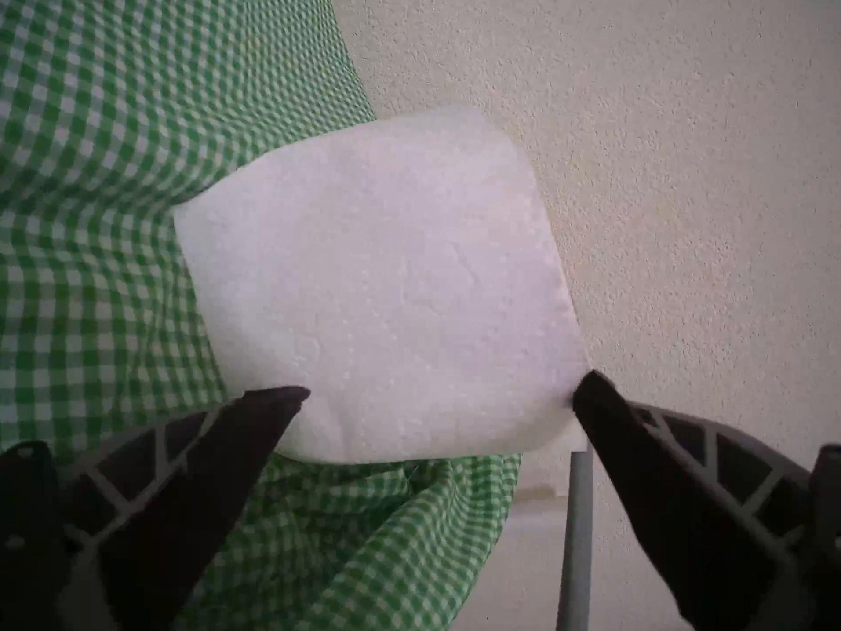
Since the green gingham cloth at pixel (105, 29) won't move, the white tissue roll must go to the left in the image to meet it.
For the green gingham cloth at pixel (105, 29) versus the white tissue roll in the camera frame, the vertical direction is up.
